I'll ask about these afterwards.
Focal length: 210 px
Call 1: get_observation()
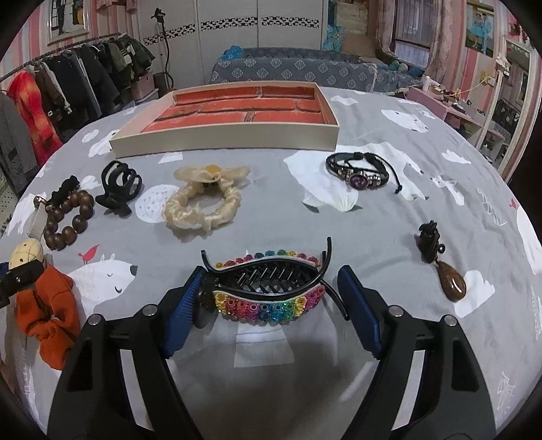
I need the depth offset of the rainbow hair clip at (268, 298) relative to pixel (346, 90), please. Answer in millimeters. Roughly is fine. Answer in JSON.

{"value_mm": -349}

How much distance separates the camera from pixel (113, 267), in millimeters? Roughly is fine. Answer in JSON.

{"value_mm": 138}

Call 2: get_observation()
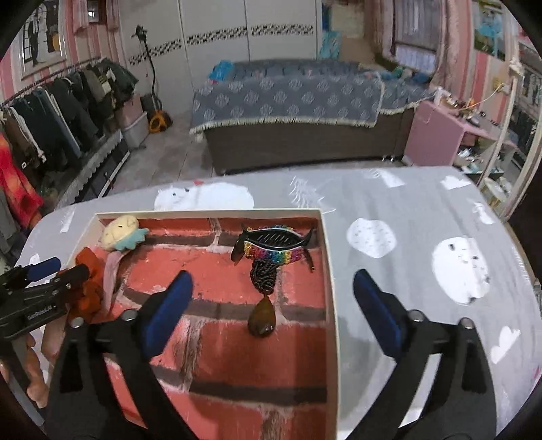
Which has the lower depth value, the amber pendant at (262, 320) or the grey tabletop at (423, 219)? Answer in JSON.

{"value": "amber pendant"}

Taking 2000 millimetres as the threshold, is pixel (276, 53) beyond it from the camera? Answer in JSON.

{"value": true}

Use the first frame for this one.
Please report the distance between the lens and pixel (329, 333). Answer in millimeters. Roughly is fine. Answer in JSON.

{"value_mm": 108}

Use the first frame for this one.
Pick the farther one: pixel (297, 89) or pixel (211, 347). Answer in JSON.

{"value": "pixel (297, 89)"}

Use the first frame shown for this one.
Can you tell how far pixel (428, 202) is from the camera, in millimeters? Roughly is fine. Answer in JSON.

{"value_mm": 178}

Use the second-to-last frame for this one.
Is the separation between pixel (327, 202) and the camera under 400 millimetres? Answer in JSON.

{"value": true}

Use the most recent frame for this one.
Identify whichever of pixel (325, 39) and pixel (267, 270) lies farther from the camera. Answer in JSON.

{"value": "pixel (325, 39)"}

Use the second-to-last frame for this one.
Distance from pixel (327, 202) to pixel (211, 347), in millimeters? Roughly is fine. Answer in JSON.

{"value_mm": 148}

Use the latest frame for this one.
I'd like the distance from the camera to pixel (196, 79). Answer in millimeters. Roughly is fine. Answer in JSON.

{"value_mm": 2536}

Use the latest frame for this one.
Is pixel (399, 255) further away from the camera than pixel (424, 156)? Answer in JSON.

{"value": false}

